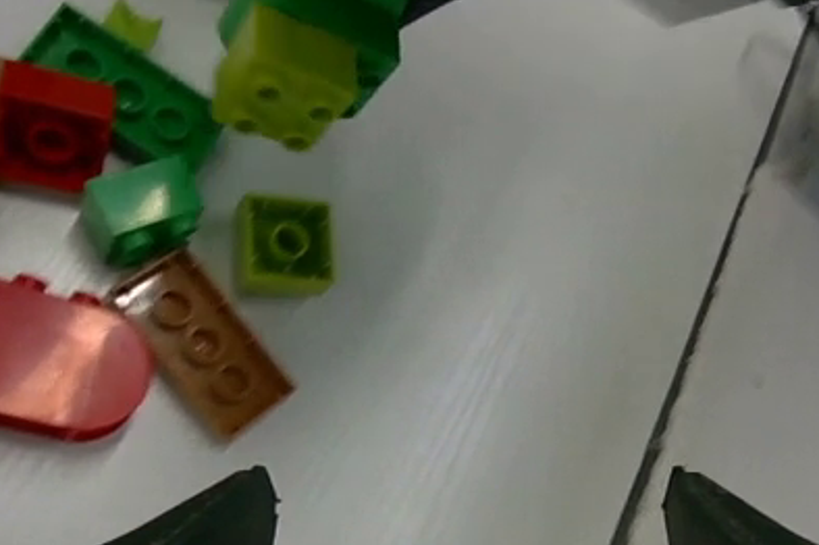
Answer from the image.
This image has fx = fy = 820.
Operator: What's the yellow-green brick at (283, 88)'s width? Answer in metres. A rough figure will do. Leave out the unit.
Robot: 0.04
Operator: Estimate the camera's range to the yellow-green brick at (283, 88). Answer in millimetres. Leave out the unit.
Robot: 226
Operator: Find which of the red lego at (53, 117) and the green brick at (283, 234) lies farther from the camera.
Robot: green brick
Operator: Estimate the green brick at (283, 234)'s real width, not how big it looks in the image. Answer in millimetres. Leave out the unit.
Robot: 34
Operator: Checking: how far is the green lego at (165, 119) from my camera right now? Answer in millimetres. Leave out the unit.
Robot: 290
